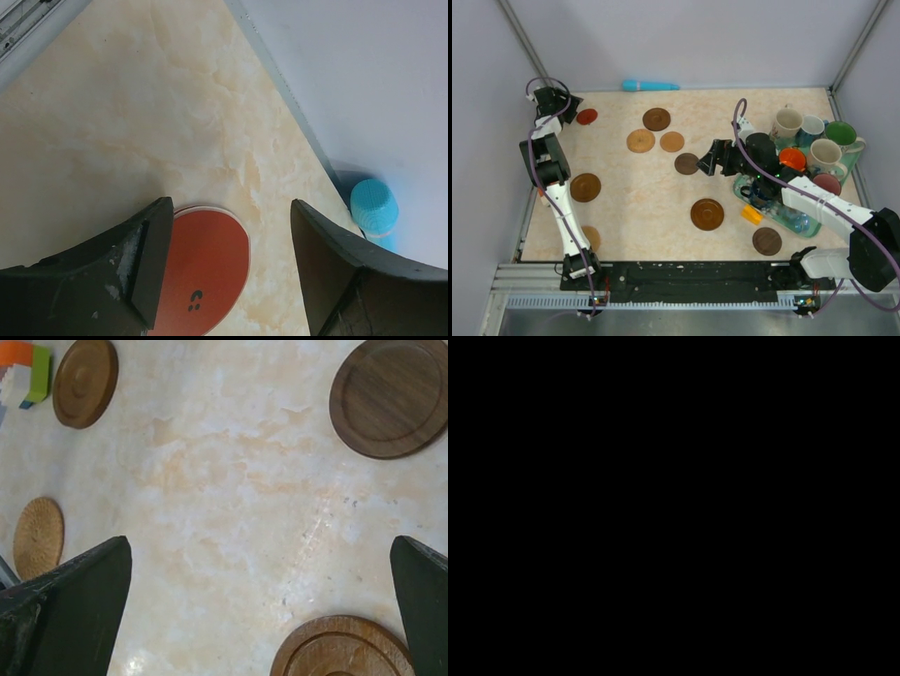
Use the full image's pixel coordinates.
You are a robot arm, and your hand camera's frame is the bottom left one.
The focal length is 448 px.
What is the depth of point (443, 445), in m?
0.28
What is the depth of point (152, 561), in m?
0.41
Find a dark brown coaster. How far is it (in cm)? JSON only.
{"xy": [395, 394], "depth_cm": 29.7}
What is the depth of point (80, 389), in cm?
50.8
